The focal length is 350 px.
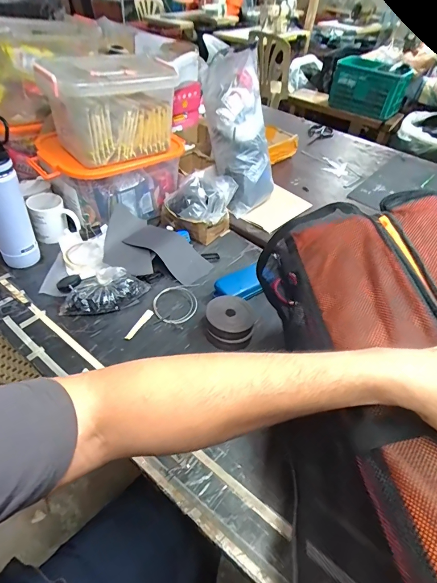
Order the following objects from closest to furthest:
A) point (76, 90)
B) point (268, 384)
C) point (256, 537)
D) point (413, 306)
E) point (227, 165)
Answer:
1. point (268, 384)
2. point (413, 306)
3. point (256, 537)
4. point (76, 90)
5. point (227, 165)

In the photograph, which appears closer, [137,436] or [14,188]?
[137,436]

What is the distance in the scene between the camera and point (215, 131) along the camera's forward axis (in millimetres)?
986

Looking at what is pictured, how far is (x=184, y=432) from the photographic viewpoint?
28.7 cm

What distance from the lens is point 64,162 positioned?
2.770ft

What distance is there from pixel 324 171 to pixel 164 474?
1.171 m

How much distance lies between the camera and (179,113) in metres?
1.178

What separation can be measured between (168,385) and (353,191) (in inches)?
43.84

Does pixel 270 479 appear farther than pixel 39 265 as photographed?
No

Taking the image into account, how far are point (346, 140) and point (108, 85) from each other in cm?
111.2

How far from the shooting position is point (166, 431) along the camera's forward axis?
0.932 ft

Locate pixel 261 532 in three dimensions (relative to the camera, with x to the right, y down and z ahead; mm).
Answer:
(58, 326, 473)

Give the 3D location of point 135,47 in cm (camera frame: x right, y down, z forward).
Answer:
(-27.4, -80.4, 115.2)

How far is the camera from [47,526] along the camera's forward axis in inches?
43.40

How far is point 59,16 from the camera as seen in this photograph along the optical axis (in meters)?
0.772

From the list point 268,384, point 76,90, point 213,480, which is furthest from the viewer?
point 76,90

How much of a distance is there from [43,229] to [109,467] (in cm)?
83.2

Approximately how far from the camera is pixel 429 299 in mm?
378

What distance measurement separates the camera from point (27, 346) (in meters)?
0.656

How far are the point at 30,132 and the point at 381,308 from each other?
927 millimetres

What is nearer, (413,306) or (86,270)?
(413,306)

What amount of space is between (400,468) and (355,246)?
0.256 metres

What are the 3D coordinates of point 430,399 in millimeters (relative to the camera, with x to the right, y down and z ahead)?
(157, 80, 258)
